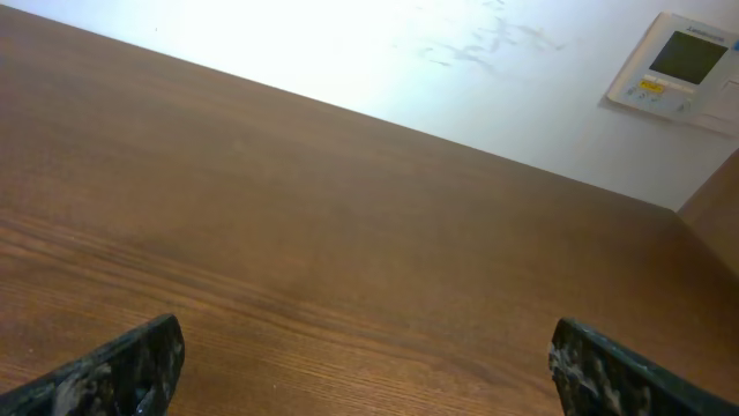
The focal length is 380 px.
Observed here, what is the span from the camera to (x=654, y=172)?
65.0 cm

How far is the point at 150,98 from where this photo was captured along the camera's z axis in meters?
0.471

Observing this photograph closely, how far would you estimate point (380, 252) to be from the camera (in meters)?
0.366

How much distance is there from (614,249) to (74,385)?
23.37 inches

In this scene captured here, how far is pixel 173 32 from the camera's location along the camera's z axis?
0.571m

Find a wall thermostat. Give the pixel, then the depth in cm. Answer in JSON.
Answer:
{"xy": [680, 62], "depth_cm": 54.7}

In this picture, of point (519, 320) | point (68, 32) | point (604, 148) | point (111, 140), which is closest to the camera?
point (519, 320)

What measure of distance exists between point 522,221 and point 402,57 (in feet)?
0.976

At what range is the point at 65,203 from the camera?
304 mm

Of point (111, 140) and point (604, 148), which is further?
point (604, 148)

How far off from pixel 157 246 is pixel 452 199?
1.109 ft

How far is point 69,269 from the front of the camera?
0.260 m

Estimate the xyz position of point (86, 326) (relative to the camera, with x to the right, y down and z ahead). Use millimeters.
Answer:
(-176, 75, 234)

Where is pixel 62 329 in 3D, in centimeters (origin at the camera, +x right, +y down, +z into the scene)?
(-18.7, 7.6, 22.9)

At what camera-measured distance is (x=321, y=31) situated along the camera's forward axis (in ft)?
1.816

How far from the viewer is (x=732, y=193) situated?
60.7 centimetres

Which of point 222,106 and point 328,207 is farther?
point 222,106

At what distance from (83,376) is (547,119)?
666mm
